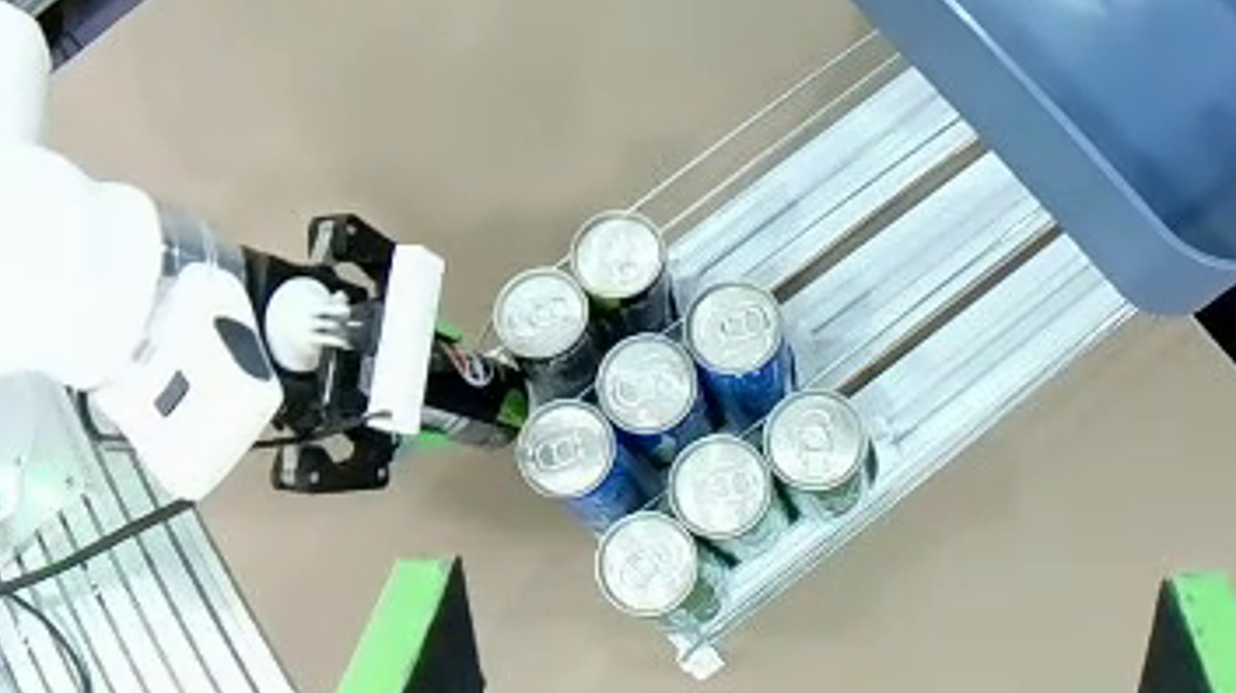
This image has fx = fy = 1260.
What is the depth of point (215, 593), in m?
0.892
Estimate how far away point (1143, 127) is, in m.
0.564
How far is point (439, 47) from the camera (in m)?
0.883
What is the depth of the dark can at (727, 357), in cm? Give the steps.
Actual span ≈ 4.6 cm
Opposite edges: (697, 369), (782, 338)
Span in pixels = √((782 - 697)² + (369 - 338)²) = 90 px
Depth = focal length · actual span / span in pixels = 1260 · 4.6 / 90 = 64.4 cm
